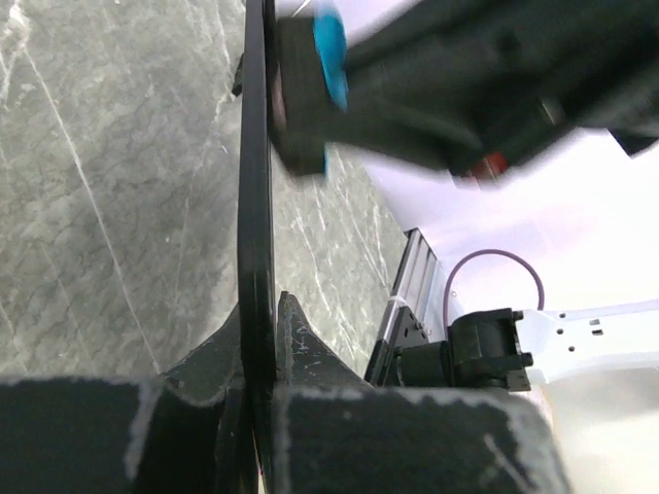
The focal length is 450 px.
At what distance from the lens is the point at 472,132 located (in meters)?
0.181

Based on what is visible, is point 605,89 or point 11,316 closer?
point 605,89

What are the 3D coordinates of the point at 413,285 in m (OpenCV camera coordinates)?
(0.124, 0.058, 0.677)

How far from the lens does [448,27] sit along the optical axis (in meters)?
0.157

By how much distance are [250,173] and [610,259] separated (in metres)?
0.749

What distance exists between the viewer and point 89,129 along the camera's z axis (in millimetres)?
307

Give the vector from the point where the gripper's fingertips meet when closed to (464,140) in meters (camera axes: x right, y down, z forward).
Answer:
(0.073, -0.062, 0.037)

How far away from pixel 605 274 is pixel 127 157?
705 millimetres

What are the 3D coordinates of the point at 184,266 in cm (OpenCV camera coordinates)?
(-11.2, 1.5, 33.8)

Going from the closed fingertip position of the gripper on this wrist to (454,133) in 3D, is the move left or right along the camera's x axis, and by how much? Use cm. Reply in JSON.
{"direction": "right", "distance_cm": 6.8}

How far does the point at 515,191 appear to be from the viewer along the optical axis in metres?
0.690

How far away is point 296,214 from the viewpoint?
0.489 m

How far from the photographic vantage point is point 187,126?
0.393 m

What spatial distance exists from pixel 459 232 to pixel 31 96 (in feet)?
2.079

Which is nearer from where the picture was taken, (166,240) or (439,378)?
(166,240)

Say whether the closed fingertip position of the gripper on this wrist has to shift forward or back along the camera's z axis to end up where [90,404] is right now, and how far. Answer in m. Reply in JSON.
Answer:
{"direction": "back", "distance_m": 0.117}

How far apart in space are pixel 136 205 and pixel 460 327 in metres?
0.341

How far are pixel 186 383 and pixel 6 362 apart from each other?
21.0 centimetres

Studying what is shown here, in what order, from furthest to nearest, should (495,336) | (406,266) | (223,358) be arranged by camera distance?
(406,266) → (495,336) → (223,358)

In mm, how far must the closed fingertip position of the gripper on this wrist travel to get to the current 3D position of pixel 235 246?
253

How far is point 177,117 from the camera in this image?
0.385m

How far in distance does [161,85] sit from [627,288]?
723 mm

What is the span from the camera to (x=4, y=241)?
0.237m

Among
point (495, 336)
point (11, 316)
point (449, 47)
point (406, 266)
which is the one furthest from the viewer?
point (406, 266)

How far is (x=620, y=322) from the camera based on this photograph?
42.4cm

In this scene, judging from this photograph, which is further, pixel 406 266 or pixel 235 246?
pixel 406 266

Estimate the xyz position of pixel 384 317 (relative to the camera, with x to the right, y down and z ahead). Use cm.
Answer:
(7.0, 9.1, 57.7)
